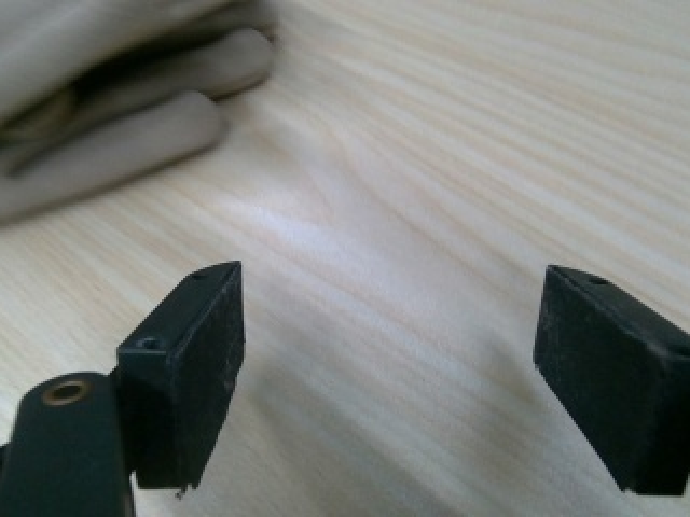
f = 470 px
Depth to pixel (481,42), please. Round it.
Roughly 17 cm.
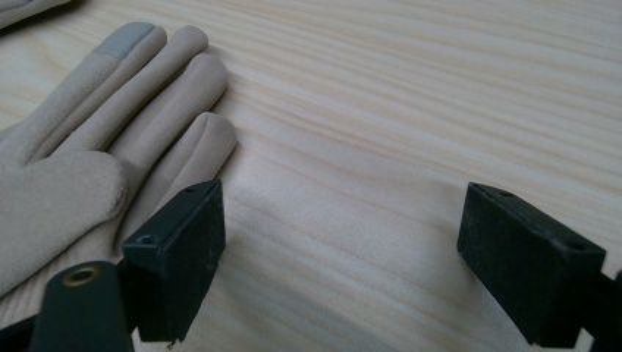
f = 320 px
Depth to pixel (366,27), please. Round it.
Roughly 16 cm.
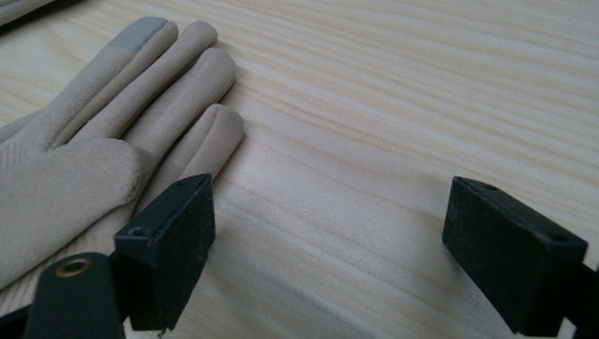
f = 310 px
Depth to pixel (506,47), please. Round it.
Roughly 15 cm.
